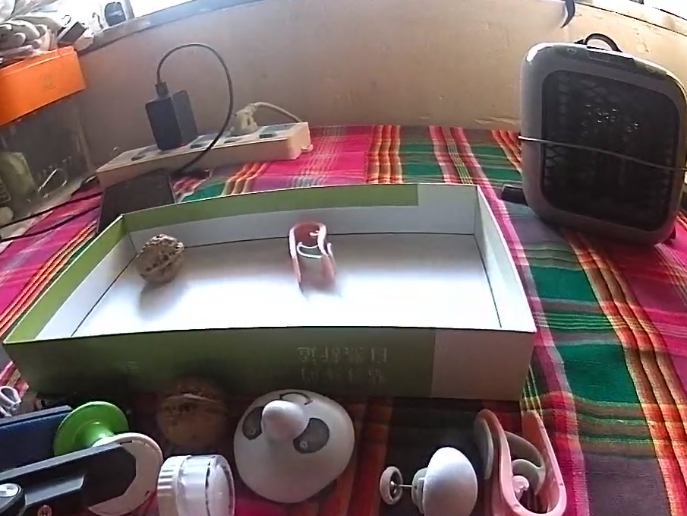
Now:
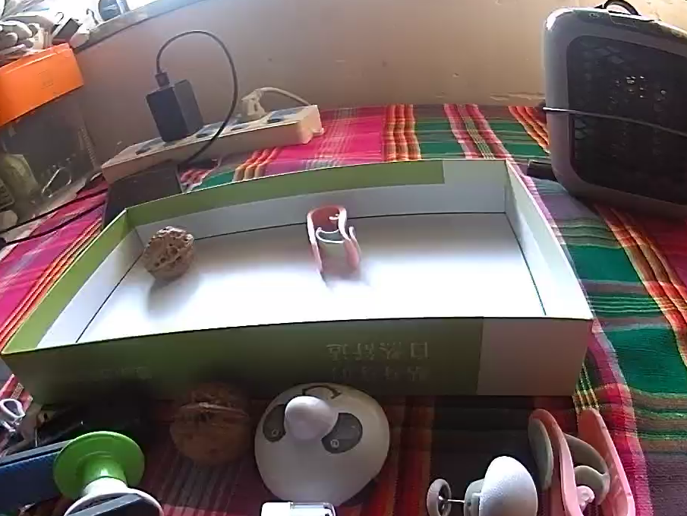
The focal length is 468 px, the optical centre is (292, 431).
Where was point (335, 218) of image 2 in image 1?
[315, 234]
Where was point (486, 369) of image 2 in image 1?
[438, 374]
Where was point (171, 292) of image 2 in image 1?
[160, 294]
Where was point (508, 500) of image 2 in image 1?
[449, 484]
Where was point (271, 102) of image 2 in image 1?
[263, 117]
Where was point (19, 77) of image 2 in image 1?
[24, 77]
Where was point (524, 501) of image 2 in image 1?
[463, 487]
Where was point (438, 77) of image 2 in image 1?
[426, 99]
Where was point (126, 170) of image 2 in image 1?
[121, 175]
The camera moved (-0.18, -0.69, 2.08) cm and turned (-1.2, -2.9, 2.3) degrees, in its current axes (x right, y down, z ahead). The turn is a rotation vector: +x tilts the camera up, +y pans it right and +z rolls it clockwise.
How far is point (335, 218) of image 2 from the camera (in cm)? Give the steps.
In image 1: (315, 234)
Lens distortion: too large to triangulate
Depth ≈ 22.8 cm
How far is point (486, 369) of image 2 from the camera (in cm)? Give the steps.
In image 1: (438, 374)
Lens distortion: too large to triangulate
Depth ≈ 14.5 cm
